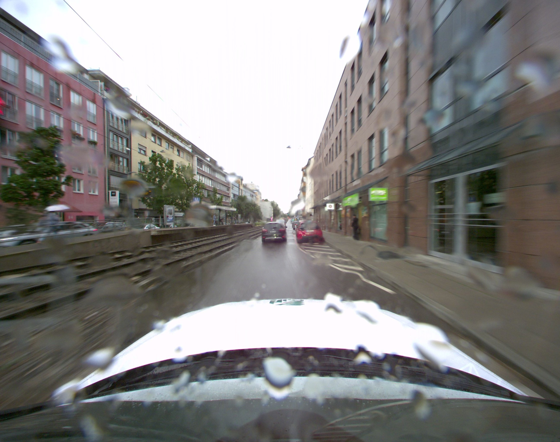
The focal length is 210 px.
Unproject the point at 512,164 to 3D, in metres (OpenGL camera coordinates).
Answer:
(4.70, 1.13, -4.30)

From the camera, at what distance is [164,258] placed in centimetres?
997

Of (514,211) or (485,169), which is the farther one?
(485,169)

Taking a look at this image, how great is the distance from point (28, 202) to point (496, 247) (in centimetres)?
2554

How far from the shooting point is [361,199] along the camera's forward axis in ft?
44.0

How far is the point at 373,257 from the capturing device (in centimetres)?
740

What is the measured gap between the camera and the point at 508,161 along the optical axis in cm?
440

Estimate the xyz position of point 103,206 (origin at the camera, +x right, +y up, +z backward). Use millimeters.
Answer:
(-21412, 1622, -24806)

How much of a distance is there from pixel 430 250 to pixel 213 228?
23.5 metres

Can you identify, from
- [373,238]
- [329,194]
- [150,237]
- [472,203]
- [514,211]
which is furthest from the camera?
[329,194]

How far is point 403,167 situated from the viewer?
896cm

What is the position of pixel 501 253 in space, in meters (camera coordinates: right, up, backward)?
(4.70, -0.72, -4.52)

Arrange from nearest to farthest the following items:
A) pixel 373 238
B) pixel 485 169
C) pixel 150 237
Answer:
pixel 485 169 → pixel 373 238 → pixel 150 237

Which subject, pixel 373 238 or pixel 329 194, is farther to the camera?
pixel 329 194

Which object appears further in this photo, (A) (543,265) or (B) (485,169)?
(B) (485,169)

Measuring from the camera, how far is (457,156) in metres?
4.63

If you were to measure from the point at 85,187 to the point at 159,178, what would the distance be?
9.67 metres

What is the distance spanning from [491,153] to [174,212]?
2277 centimetres

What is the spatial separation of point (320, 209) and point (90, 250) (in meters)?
28.5

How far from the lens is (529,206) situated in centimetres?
403

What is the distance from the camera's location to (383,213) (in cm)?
1159

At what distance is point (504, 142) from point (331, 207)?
18.2 meters

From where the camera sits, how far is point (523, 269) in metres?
4.12
